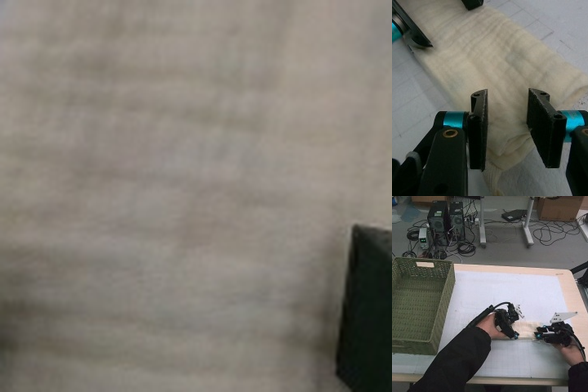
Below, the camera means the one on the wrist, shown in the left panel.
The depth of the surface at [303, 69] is 11.4cm.
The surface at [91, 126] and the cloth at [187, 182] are 1.7cm apart.
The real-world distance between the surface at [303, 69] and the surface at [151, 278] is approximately 4.3cm.
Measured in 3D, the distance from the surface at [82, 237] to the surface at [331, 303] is 3.8cm.
